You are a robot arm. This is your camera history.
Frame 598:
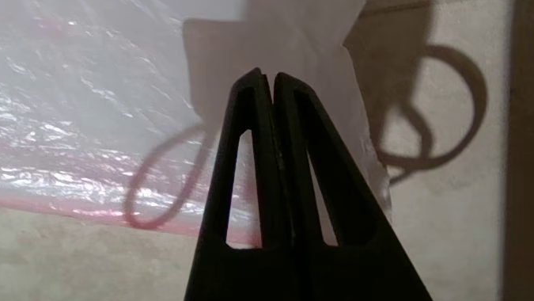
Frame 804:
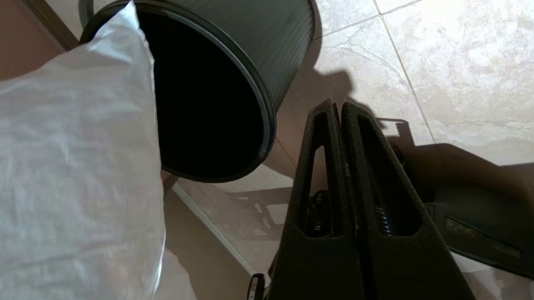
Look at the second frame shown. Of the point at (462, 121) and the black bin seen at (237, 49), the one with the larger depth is the point at (462, 121).
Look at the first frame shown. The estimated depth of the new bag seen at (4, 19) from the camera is 24.0 cm.
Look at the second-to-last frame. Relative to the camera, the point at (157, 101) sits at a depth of 27.2 cm.
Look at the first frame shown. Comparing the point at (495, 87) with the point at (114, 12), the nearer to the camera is the point at (114, 12).
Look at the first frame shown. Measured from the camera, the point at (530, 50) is 32.3 cm away.
